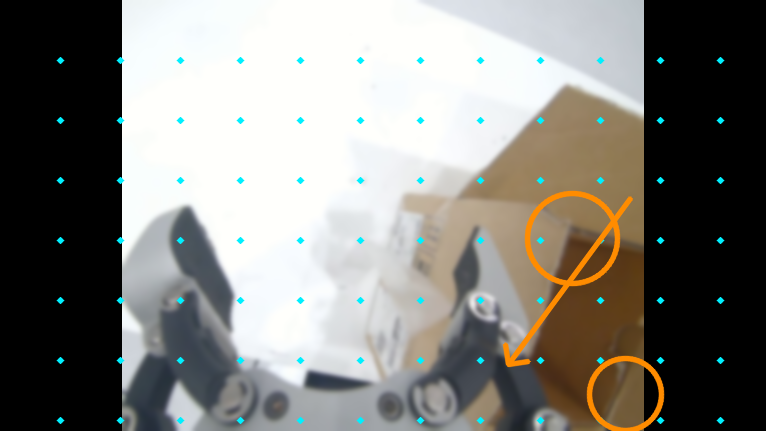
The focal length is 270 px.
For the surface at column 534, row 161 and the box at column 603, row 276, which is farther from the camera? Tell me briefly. The box at column 603, row 276, by depth.
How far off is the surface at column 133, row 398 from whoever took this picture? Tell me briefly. Approximately 5.8 centimeters.
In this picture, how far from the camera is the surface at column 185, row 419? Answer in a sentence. The camera is 92.2 centimeters from the surface at column 185, row 419.
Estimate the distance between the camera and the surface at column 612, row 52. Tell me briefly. Approximately 128.9 centimeters.
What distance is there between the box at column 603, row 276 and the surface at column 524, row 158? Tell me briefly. Approximately 31.3 centimeters.
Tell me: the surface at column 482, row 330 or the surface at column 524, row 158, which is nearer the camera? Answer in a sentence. The surface at column 482, row 330 is the nearer one.
